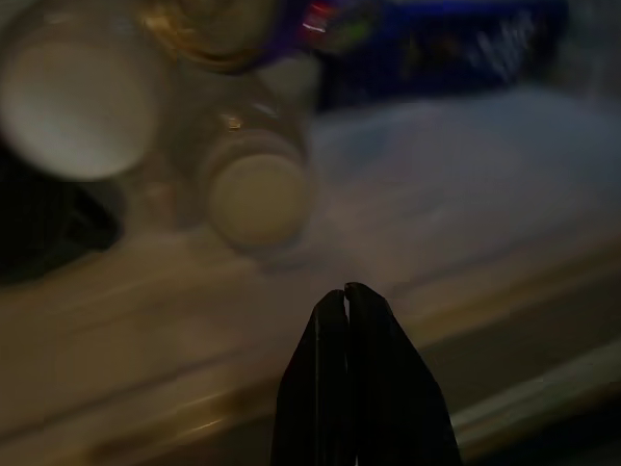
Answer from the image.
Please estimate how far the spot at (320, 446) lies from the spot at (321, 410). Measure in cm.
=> distance from the spot at (320, 446) to the spot at (321, 410) is roughly 0.6cm
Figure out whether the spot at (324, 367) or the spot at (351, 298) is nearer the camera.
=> Between the spot at (351, 298) and the spot at (324, 367), the lens is nearest to the spot at (324, 367).
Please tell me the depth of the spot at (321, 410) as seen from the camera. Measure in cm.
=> The picture puts the spot at (321, 410) at a depth of 6.9cm.
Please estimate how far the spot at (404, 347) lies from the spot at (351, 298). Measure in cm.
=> Taking depth into account, the spot at (404, 347) and the spot at (351, 298) are 1.9cm apart.
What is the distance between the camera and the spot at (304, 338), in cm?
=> The z-distance from the camera to the spot at (304, 338) is 8.7cm.
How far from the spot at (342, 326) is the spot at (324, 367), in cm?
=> A string stretched from the spot at (324, 367) to the spot at (342, 326) would measure 1.3cm.
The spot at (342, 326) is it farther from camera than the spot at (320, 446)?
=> yes
